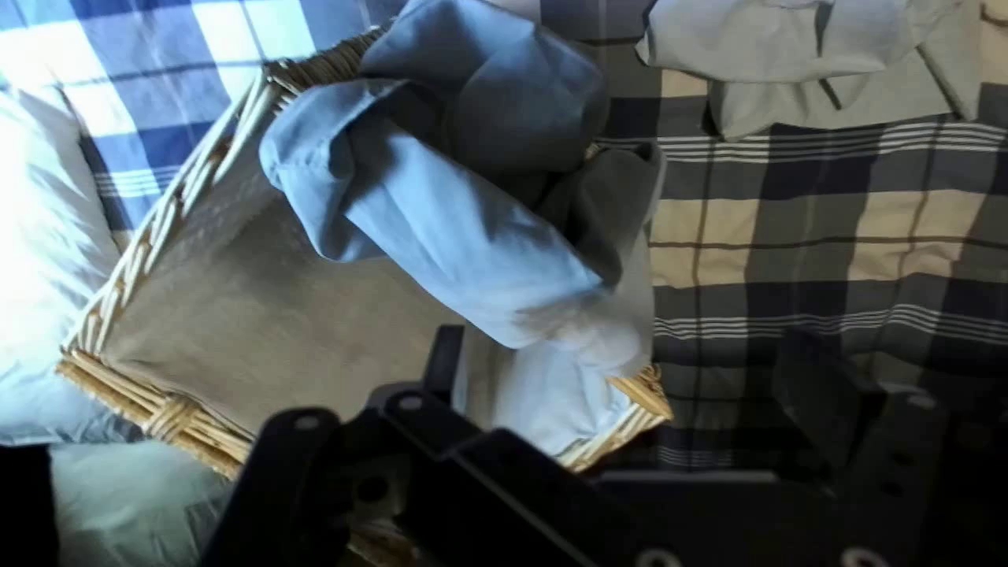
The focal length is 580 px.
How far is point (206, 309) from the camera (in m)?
0.53
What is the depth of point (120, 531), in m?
1.11
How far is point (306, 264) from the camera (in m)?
0.64
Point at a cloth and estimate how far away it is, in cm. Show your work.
Location: (813, 64)
Opposite edges: (685, 70), (979, 70)
Apparent size = 979 − 685 = 294 px
Real size ≈ 34.8 cm
Distance from the camera = focal length × real size / apparent size = 580 × 34.8 / 294 = 68.7 cm
